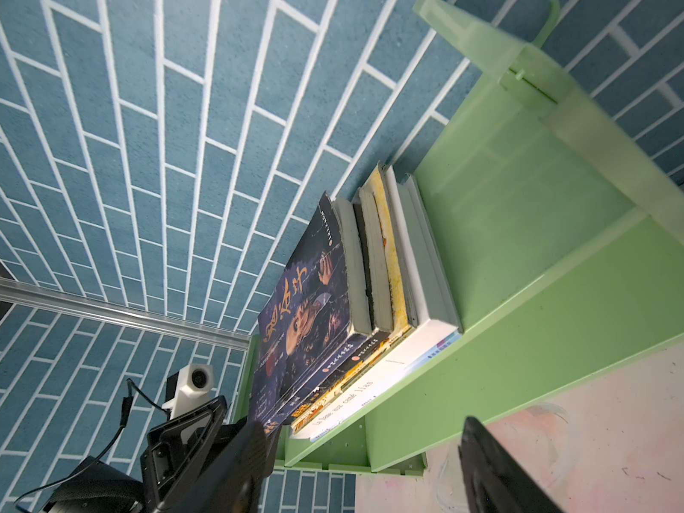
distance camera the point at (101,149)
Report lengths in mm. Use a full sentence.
Judging by eye, the point at (101,149) is 362mm from the camera.
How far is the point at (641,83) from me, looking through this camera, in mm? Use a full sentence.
The point at (641,83) has a depth from the camera of 265mm.
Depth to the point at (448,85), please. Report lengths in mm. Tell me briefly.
The point at (448,85) lies at roughly 282mm from the camera.
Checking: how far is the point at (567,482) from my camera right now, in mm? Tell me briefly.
The depth of the point at (567,482) is 328mm.
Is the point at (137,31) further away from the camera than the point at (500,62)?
Yes
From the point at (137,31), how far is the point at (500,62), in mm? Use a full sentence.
Measured point to point, the point at (137,31) and the point at (500,62) are 306mm apart.
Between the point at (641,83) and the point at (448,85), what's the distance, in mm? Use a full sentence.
The Euclidean distance from the point at (641,83) to the point at (448,85) measures 180mm.
